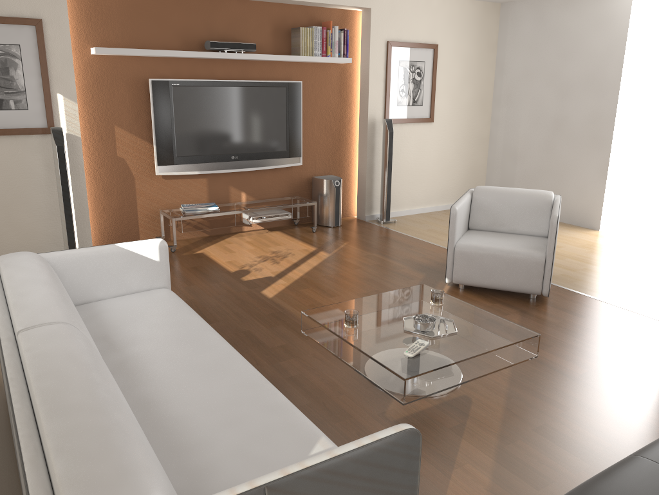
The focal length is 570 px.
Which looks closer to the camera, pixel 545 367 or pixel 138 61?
pixel 545 367

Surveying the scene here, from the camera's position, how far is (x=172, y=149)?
17.8 ft

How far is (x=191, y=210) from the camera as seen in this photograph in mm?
5426

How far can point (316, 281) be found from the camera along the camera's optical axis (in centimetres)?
459

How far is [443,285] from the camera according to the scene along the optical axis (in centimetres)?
452

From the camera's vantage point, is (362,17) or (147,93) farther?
(362,17)

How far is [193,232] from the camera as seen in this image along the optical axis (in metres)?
5.84

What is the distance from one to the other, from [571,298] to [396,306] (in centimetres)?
176

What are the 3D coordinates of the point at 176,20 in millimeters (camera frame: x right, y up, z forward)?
(-1415, 2091, 5261)

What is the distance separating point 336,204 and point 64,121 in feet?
9.20

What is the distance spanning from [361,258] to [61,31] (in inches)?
123

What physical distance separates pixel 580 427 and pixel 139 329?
213 cm

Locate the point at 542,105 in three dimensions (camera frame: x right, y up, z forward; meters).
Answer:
(2.51, 1.67, 6.72)

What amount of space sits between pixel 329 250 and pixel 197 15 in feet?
8.29

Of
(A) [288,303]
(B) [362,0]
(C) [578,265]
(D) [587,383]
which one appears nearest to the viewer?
(D) [587,383]

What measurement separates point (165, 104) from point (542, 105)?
169 inches

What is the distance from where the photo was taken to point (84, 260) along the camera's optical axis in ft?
9.97

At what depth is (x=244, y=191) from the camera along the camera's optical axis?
19.8 ft

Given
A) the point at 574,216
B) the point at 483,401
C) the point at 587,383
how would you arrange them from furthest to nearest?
the point at 574,216 > the point at 587,383 > the point at 483,401

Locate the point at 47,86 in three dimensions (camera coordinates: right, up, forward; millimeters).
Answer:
(-2265, 1292, 4592)

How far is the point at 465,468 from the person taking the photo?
7.72ft

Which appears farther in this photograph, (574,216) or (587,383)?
(574,216)

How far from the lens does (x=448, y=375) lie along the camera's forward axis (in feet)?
9.00
